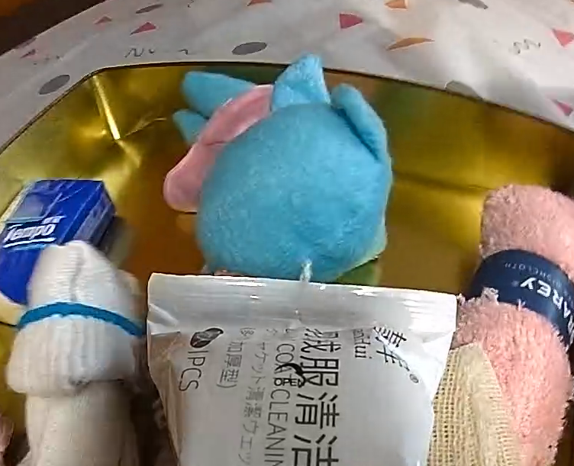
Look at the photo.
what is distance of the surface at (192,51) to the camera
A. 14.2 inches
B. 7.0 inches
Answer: A.
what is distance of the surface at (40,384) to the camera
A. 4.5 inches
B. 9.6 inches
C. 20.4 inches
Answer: A.
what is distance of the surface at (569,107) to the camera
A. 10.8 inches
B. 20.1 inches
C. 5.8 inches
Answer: A.
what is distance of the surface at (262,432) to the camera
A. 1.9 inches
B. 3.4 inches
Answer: B.
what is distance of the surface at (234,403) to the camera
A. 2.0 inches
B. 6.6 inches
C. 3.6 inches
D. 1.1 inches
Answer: C.
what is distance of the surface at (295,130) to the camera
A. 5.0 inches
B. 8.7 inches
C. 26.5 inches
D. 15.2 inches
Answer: A.
